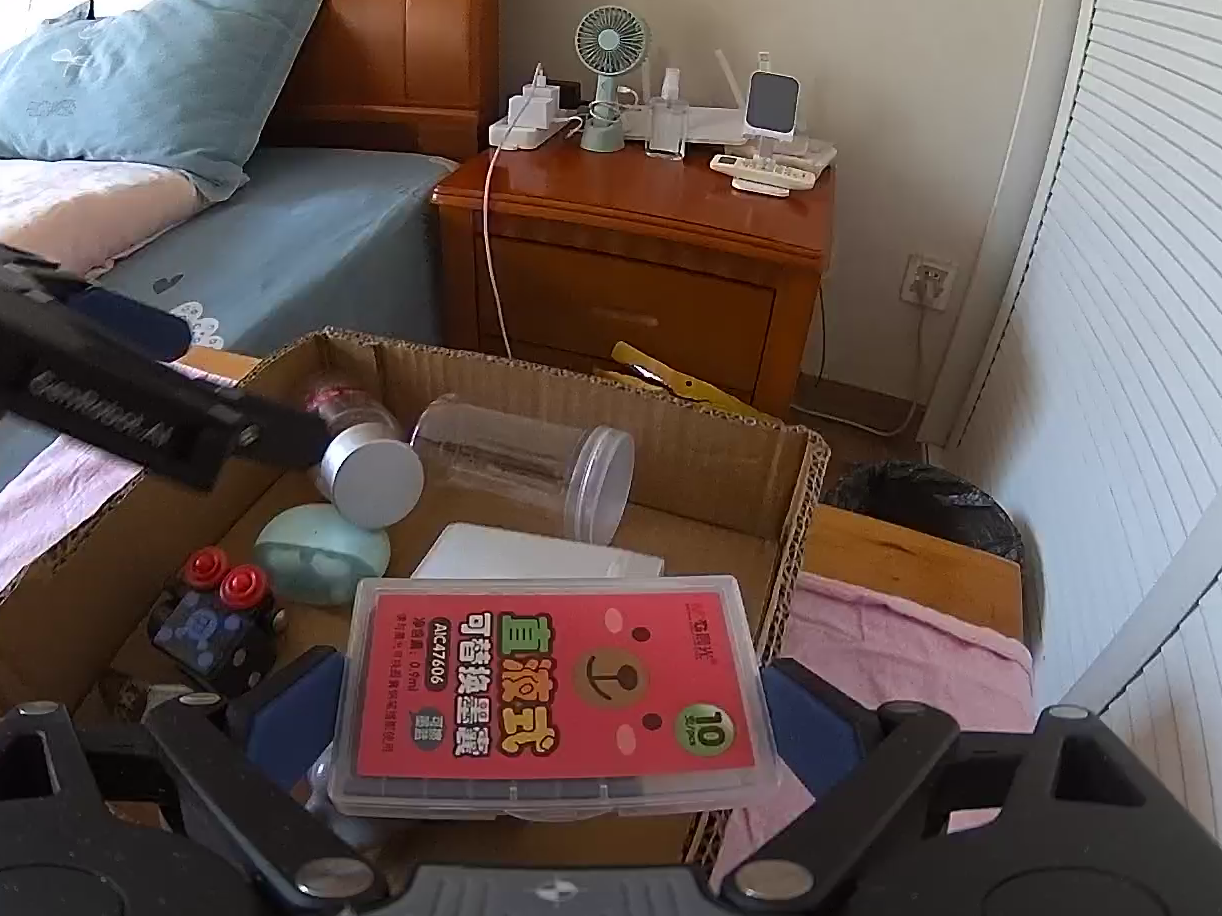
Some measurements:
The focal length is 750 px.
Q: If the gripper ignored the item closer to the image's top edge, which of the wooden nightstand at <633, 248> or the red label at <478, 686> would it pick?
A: the red label
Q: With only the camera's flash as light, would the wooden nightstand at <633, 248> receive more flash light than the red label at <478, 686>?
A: no
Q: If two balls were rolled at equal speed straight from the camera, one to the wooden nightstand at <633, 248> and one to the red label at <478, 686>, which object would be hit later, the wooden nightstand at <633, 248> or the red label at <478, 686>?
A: the wooden nightstand
